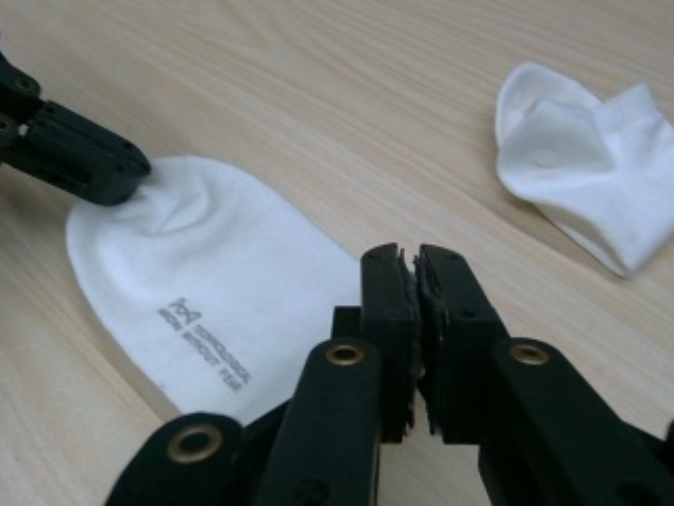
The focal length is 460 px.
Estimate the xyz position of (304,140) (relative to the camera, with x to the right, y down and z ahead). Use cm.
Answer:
(-1.5, -5.3, 21.8)

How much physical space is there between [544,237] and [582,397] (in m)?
0.14

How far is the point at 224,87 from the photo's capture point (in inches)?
9.43

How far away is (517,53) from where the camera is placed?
0.839ft

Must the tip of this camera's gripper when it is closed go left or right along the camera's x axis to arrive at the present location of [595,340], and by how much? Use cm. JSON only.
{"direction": "right", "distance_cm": 7.8}

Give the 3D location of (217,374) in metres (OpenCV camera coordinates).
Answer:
(-0.039, 0.040, 0.154)

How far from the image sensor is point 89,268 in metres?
0.17

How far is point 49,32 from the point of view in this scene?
0.27m

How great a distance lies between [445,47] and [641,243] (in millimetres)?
155

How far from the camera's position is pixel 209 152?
0.21 metres

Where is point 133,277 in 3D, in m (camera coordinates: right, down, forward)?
(-0.074, 0.009, 0.174)

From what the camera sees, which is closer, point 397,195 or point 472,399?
point 472,399

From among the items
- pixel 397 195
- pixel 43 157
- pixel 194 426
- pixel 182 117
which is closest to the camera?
pixel 194 426

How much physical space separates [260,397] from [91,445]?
5.3 cm

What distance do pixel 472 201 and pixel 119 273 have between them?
0.14 meters

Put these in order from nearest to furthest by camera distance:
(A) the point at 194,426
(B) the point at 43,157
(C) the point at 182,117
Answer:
(A) the point at 194,426
(B) the point at 43,157
(C) the point at 182,117

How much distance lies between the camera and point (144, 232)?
18.5 centimetres

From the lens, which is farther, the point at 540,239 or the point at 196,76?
the point at 196,76

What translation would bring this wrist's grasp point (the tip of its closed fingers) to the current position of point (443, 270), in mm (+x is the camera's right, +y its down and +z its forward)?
(3, -3, -29)

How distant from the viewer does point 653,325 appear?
6.45 inches

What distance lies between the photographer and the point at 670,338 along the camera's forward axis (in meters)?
0.16

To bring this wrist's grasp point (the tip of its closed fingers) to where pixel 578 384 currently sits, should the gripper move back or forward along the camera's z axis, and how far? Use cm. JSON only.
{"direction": "back", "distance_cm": 5.4}

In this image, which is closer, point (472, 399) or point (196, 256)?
point (472, 399)

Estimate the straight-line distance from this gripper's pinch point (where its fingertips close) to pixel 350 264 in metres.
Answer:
0.07

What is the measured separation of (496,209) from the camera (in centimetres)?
19.4

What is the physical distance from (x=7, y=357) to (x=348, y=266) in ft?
0.40

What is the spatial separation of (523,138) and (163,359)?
0.520 feet
